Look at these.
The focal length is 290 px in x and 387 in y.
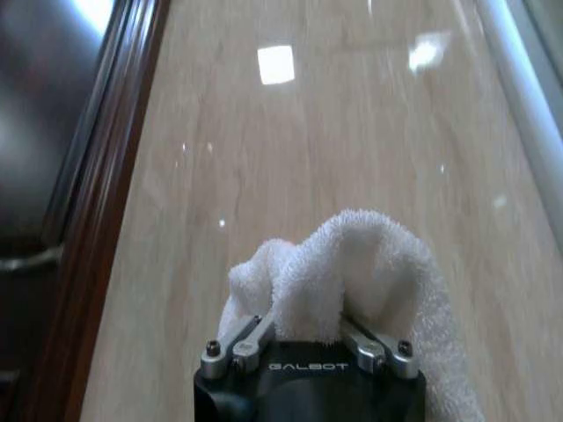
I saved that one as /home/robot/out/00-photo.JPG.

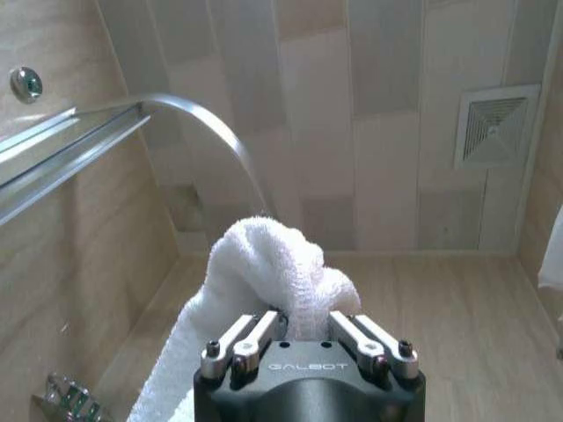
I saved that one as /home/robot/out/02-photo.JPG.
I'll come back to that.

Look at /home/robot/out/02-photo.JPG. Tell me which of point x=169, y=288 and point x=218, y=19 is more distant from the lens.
point x=169, y=288
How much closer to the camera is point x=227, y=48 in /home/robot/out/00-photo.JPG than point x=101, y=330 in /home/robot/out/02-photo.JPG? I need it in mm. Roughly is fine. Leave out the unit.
920
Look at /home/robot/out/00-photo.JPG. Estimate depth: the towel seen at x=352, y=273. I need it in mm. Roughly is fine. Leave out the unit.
152
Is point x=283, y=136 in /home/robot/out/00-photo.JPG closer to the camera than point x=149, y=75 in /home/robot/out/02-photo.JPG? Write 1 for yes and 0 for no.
1
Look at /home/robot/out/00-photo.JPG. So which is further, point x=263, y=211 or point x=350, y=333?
point x=263, y=211
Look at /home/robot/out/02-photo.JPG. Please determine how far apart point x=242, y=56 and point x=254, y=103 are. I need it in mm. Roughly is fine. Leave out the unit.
179
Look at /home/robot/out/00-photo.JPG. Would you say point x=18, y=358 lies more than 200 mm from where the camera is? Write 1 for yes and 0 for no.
1
